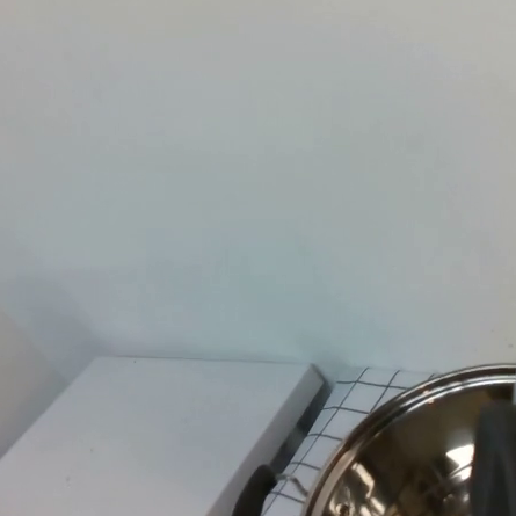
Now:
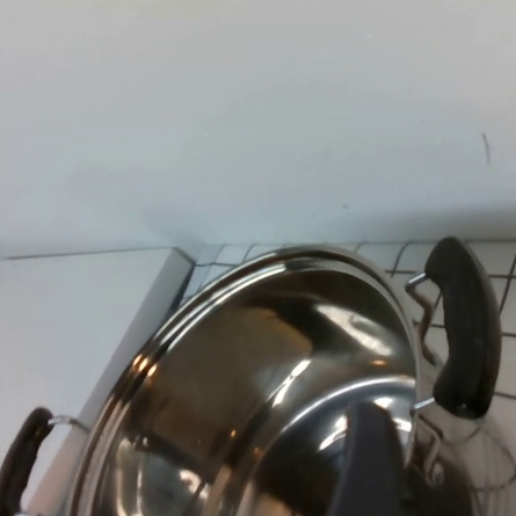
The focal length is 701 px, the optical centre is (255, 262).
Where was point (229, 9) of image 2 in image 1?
[466, 176]
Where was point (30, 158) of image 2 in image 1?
[209, 267]
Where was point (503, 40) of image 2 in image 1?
out of view
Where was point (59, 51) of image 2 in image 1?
[291, 186]
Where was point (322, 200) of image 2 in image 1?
[488, 336]
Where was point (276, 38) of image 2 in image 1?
[500, 202]
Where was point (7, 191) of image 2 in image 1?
[167, 293]
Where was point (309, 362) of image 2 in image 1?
hidden
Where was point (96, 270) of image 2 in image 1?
[224, 376]
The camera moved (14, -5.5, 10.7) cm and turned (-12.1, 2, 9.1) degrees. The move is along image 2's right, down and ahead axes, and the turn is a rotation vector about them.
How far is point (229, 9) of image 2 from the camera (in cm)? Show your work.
Same point in image 1: (466, 176)
Lens distortion: small
Corrected for the turn = (466, 176) rotated by (12.1, -2, -9.1) degrees = (421, -11)
Disparity in x = 421 - 229 = 192 px
Pixels from centre = 421 - 255 = 166 px
Depth = (focal length × move right - pixels from centre × move ahead) / disparity = (701 × 14 - 166 × 10.7) / 192 = (9814 - 1776.2) / 192 = 8037.8 / 192 = 41.9 cm
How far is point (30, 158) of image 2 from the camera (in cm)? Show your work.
Same point in image 1: (209, 267)
Lens distortion: small
Corrected for the turn = (209, 267) rotated by (12.1, -2, -9.1) degrees = (173, 127)
Disparity in x = 173 - 30 = 143 px
Pixels from centre = 173 - 255 = -82 px
Depth = (focal length × move right - pixels from centre × move ahead) / disparity = (701 × 14 - (-82) × 10.7) / 143 = (9814 - (-877.4)) / 143 = 10691.4 / 143 = 74.8 cm
